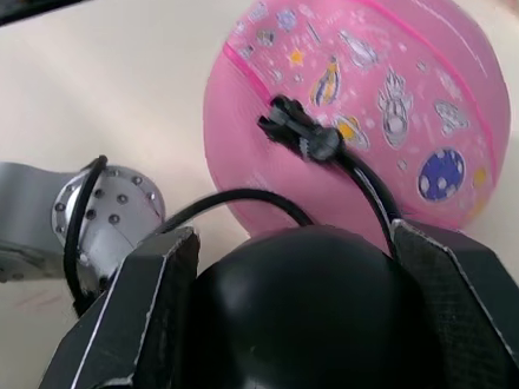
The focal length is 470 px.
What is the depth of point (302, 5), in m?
0.220
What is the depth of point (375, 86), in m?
0.200
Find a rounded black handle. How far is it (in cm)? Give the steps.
Position in the image: (297, 333)
Edge pixels: (188, 355), (431, 338)
Size in pixels = √((431 − 188)² + (355 − 338)²) = 244 px
Real size ≈ 4.1 cm
Distance from the camera = focal length × real size / size in pixels = 470 × 4.1 / 244 = 7.9 cm
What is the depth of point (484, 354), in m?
0.061
